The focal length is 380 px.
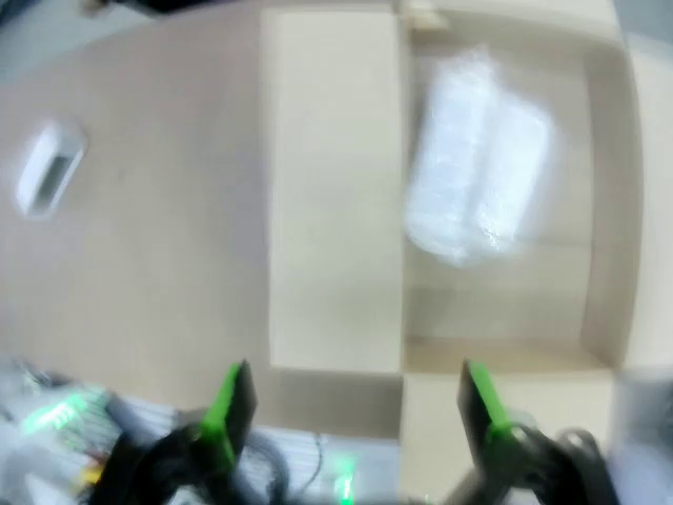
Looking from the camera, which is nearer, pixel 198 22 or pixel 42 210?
pixel 198 22

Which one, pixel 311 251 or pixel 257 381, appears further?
pixel 257 381

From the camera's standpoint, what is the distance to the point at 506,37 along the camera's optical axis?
0.33 meters

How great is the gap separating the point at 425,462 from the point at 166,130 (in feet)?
1.65

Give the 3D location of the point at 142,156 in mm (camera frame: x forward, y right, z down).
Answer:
(462, -265, -143)

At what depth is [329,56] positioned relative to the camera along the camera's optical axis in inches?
11.88

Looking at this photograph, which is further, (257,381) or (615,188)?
(257,381)

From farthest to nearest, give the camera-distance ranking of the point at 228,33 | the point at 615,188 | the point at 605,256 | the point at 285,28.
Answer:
the point at 228,33
the point at 605,256
the point at 615,188
the point at 285,28

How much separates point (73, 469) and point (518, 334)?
1.11m

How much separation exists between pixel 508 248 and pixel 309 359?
25.9cm

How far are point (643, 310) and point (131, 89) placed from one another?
69.8cm

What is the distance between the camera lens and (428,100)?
0.40 metres

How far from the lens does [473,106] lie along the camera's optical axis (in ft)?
1.08

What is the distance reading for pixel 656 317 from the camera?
0.30m

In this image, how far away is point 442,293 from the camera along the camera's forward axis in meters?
0.43

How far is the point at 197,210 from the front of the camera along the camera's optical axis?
0.46m

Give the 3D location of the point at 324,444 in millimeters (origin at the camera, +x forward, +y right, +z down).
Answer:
(642, -22, 334)

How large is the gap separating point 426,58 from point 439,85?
0.122 ft

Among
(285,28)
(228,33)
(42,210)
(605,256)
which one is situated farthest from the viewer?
(42,210)

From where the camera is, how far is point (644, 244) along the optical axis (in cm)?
31.1

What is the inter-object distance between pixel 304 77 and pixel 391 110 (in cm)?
8.1

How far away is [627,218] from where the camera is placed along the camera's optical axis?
34.3cm

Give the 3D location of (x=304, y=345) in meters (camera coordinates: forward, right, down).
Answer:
(0.336, -0.029, 0.075)
